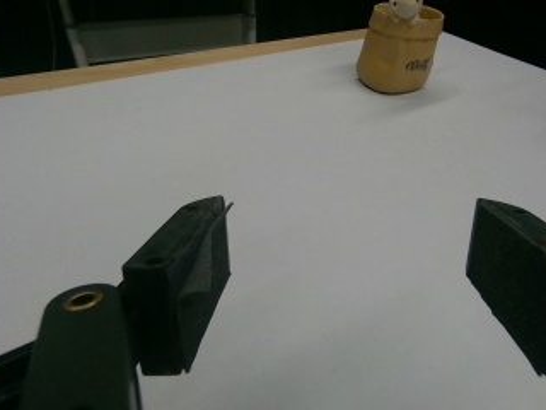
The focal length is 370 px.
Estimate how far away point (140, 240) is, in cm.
21.9
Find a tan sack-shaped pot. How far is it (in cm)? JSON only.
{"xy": [401, 41], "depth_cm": 37.5}
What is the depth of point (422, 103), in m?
0.406
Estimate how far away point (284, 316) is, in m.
0.190
